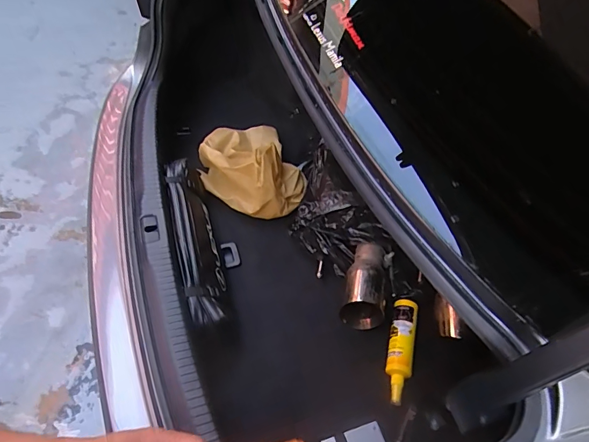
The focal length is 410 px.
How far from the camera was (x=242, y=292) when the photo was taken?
0.939m

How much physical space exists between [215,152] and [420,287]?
63.2 centimetres

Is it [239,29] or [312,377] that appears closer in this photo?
[312,377]

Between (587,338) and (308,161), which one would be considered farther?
(308,161)

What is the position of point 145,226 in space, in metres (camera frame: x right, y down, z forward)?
(-0.316, 0.011, 0.865)

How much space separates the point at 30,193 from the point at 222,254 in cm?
117.6

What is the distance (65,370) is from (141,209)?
2.438ft

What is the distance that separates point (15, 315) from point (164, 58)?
0.967 metres

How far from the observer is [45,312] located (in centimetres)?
136.7

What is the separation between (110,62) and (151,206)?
1874 mm

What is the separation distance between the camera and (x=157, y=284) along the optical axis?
77.2 centimetres

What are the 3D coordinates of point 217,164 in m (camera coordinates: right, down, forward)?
(-0.209, -0.155, 1.114)

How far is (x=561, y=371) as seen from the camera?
0.299m

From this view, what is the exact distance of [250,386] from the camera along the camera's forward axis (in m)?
0.821

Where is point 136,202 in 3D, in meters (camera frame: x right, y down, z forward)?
(-0.350, -0.041, 0.901)

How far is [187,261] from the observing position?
83.7cm

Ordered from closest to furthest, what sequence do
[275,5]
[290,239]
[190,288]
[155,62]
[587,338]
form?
1. [587,338]
2. [275,5]
3. [190,288]
4. [290,239]
5. [155,62]

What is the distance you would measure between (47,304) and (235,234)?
799mm

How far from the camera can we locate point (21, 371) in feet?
4.205

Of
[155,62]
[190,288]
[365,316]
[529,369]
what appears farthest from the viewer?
[155,62]

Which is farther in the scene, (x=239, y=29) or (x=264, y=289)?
(x=239, y=29)

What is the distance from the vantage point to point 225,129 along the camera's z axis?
117.1cm

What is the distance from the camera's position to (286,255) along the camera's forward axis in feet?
3.333
